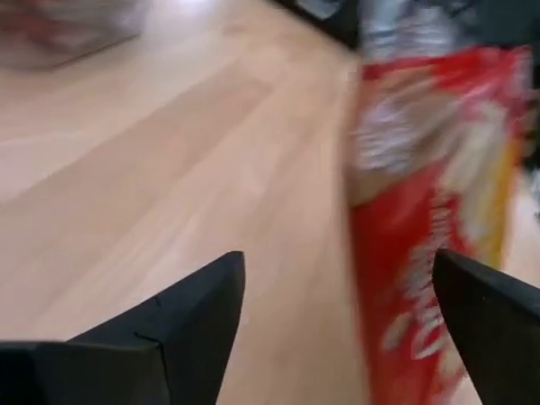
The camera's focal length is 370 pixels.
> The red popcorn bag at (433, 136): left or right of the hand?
Right, I think.
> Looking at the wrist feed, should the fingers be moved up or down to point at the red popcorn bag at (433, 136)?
The gripper should go up.
